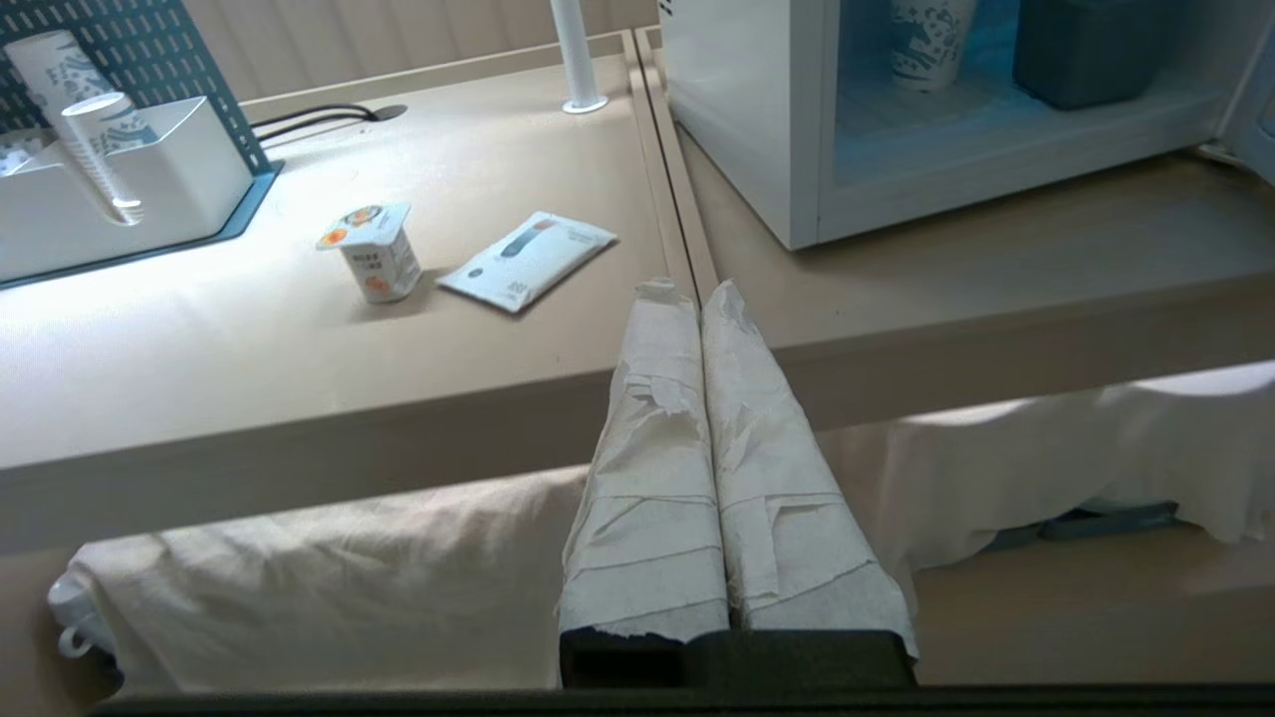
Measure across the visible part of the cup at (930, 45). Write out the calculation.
Physical size: about 5.6 cm
Edges: (892, 45), (964, 45)
Size in the image = 964 - 892 = 72 px
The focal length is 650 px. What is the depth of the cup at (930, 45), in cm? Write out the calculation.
Distance = focal length * physical size / size in the image = 650 * 5.6 / 72 = 50.6 cm
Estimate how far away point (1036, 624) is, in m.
0.762
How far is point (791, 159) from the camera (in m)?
0.424
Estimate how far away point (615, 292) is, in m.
0.490
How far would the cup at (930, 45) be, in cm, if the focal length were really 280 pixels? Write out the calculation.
Distance = focal length * physical size / size in the image = 280 * 5.6 / 72 = 21.8 cm
